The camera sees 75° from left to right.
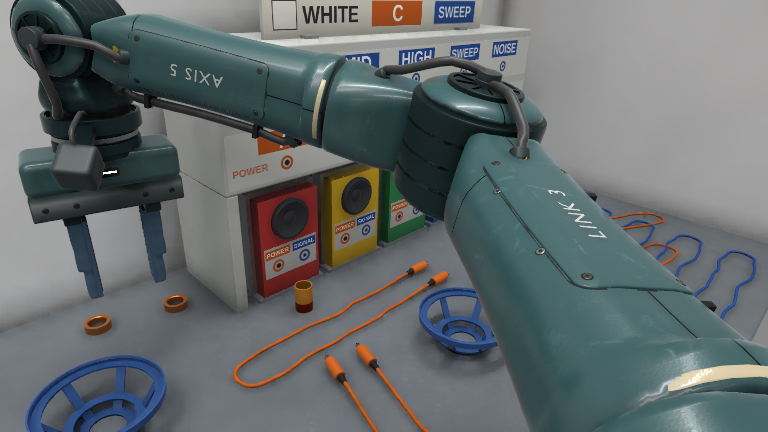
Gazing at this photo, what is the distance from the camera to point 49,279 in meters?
0.593

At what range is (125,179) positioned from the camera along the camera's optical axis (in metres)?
0.405

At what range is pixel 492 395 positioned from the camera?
1.631ft

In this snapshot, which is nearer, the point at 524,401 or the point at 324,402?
the point at 524,401

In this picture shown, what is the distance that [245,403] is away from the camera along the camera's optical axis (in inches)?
18.78

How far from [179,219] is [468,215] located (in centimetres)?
55.5

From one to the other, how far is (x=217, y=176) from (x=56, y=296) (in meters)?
0.267

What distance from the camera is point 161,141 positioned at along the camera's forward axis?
426 millimetres

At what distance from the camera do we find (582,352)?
149 millimetres

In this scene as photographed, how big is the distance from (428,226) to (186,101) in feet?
1.768

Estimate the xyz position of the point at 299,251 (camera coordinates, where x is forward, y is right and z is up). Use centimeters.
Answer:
(64.1, -10.9, -4.6)

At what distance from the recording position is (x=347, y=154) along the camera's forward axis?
337 millimetres

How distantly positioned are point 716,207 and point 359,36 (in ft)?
2.301

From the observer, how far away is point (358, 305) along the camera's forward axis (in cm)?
62.8

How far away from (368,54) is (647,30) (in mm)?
569

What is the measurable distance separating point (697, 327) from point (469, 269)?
0.096 metres

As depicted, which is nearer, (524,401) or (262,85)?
(524,401)

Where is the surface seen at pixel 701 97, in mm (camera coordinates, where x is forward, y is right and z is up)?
(854, 544, 203)

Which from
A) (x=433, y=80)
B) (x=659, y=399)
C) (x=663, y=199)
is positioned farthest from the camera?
(x=663, y=199)

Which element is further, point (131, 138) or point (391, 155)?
point (131, 138)

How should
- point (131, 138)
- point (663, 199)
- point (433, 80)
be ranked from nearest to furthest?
1. point (433, 80)
2. point (131, 138)
3. point (663, 199)

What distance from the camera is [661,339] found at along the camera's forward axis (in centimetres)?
14.4

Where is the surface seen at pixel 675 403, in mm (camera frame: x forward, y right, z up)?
(116, 68, -44)
